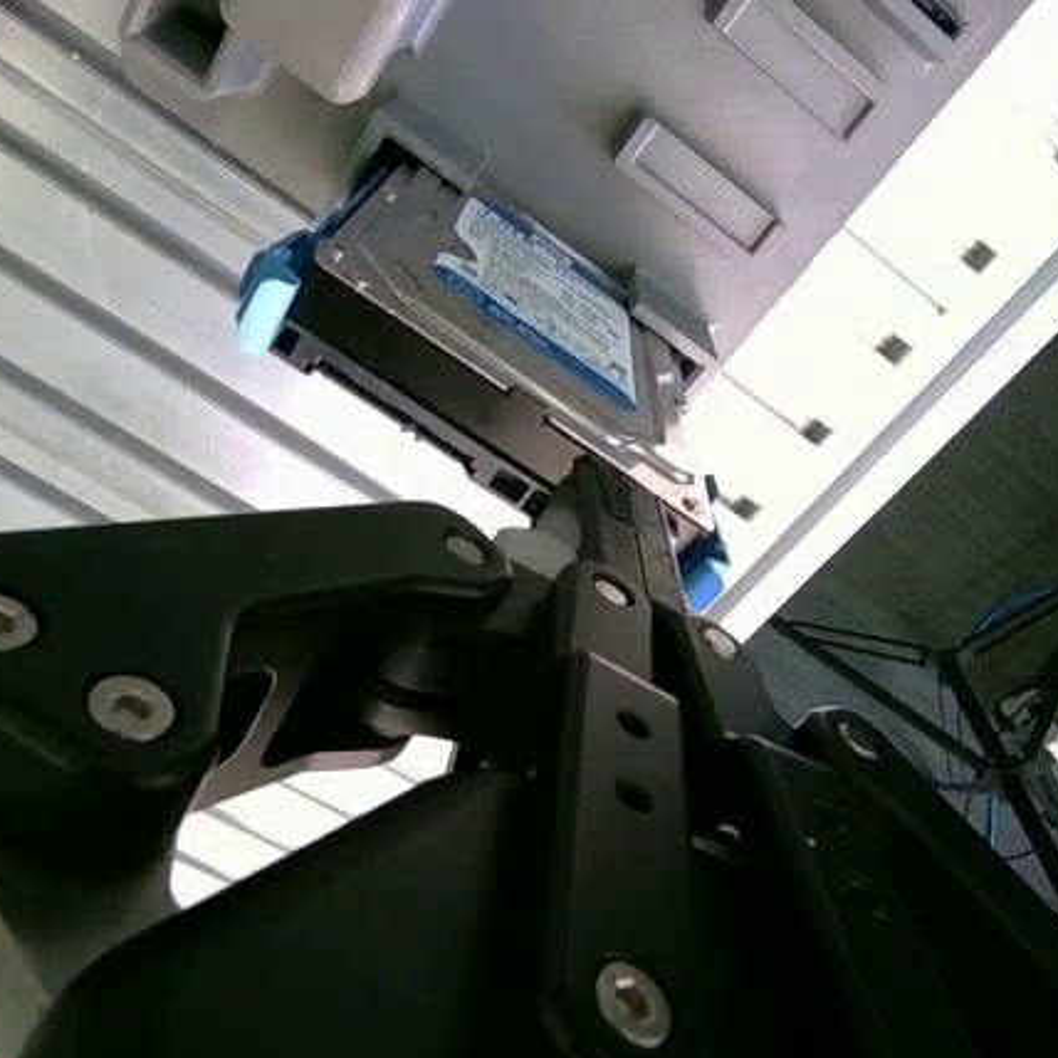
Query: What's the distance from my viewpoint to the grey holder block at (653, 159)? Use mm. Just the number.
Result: 303
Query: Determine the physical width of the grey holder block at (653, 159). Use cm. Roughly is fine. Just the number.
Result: 2
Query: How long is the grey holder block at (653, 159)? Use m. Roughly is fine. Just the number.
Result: 0.06
